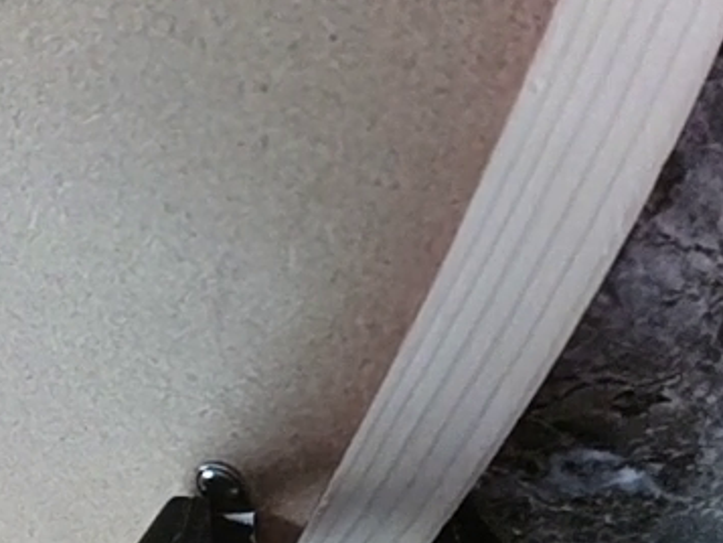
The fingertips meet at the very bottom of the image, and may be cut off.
**Question:** Compared with the jaws, is the rail seen at 598,132 on the left or the right?
**Answer:** Right.

**Question:** Based on the wrist camera image, which vertical direction must the end effector shift to point directly at the rail seen at 598,132?
**Answer:** The answer is up.

**Question:** Depth reading at the small metal clip seen at 229,495? In m, please. Roughly is fine.
**Answer:** Its depth is about 0.10 m.

